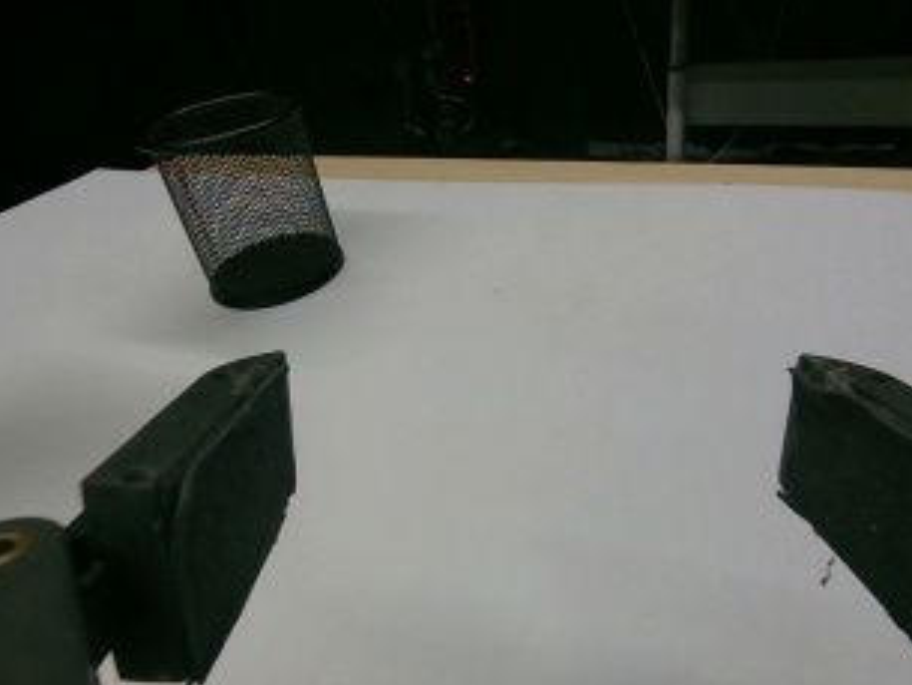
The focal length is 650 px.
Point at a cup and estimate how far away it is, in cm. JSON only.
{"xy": [249, 201], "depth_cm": 33.7}
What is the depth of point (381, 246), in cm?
41.1
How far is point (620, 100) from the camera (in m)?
1.972
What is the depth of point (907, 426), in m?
0.073
